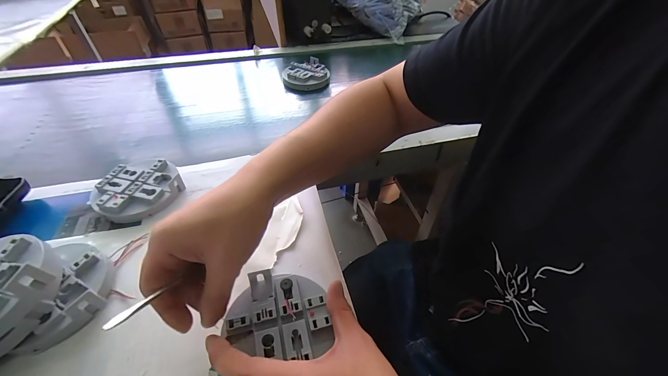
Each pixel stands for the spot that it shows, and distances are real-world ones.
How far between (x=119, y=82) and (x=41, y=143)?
0.699 ft

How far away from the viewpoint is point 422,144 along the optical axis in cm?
49.2

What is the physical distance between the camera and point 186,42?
2195mm

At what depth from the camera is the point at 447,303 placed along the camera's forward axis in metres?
0.340

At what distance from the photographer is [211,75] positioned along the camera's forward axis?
73.9cm

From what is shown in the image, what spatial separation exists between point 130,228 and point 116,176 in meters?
0.084

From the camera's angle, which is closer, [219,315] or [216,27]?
[219,315]

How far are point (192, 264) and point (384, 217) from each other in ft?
3.076

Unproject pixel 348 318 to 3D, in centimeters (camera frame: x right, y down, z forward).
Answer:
(1.3, 11.3, 25.3)

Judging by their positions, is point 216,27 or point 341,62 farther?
point 216,27

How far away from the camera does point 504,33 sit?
0.791ft

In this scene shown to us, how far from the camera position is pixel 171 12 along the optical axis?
204.9cm

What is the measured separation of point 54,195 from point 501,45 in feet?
1.801

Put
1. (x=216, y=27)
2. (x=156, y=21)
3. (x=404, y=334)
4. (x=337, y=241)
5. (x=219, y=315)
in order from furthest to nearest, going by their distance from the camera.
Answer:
(x=216, y=27), (x=156, y=21), (x=337, y=241), (x=404, y=334), (x=219, y=315)

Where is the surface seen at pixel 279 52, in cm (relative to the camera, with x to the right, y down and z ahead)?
(-14.4, -35.9, 77.9)

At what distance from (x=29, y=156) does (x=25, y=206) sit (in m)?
0.141

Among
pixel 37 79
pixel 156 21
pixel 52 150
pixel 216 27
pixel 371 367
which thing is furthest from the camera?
pixel 216 27

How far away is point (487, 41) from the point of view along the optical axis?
256 mm

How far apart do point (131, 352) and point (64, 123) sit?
49.6 cm

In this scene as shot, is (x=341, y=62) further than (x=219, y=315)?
Yes

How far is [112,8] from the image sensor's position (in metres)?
1.971

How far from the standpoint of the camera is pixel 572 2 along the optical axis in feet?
0.663

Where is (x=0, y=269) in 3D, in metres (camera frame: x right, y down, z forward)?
(-0.282, 0.069, 0.248)
